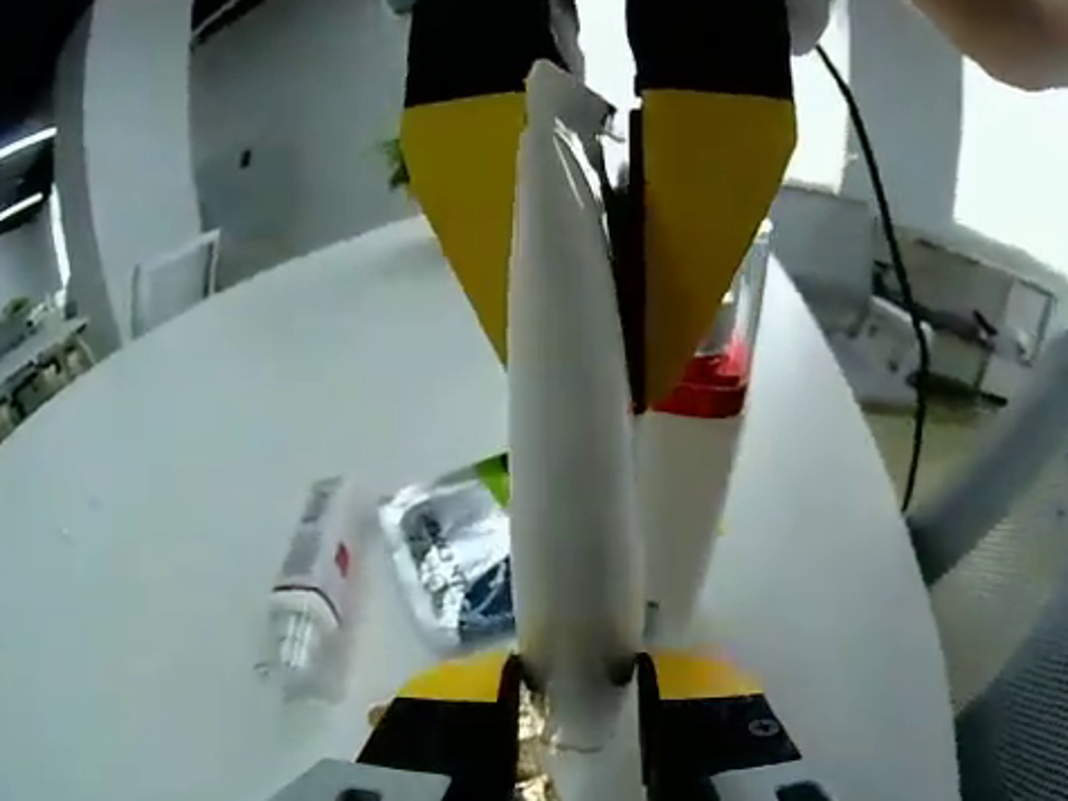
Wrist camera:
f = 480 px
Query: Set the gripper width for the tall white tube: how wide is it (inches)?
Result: Close to 0.6 in.
